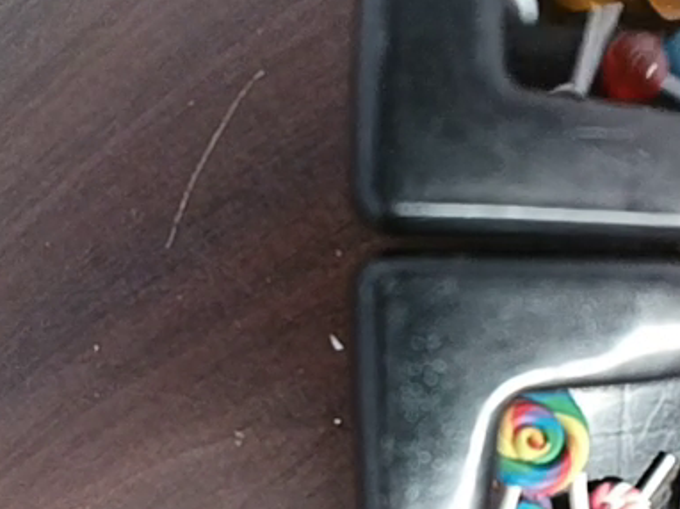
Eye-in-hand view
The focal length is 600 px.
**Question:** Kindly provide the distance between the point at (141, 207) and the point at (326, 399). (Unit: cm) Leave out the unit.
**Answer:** 7.5

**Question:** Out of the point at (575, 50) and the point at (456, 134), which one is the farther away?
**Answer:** point at (575, 50)

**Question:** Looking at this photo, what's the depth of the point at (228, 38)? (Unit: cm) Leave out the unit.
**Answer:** 16.2

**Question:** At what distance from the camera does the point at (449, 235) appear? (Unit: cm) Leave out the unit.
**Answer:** 4.0

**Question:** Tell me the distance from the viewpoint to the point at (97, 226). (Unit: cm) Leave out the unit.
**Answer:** 16.6

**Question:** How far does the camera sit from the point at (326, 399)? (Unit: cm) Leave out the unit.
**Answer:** 16.0

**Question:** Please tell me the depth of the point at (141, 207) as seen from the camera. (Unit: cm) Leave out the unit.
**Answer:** 16.5

